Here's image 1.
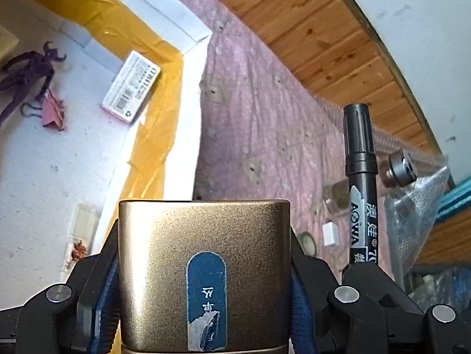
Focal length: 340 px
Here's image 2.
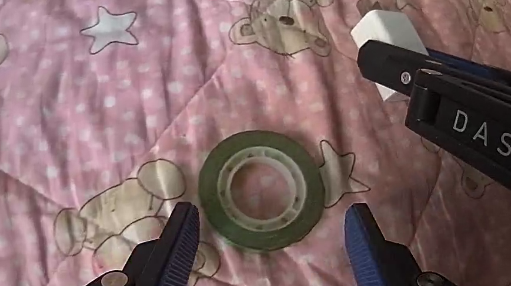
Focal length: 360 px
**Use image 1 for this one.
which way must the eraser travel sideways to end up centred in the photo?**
Right.

